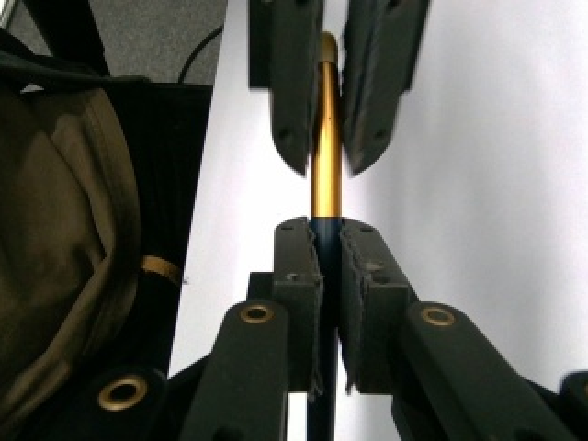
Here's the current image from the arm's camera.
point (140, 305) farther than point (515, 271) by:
3.9 inches
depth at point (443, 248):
7.9 inches
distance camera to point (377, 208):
8.2 inches
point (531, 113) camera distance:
8.8 inches
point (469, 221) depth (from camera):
8.1 inches
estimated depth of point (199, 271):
7.9 inches
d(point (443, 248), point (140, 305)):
8.6 inches
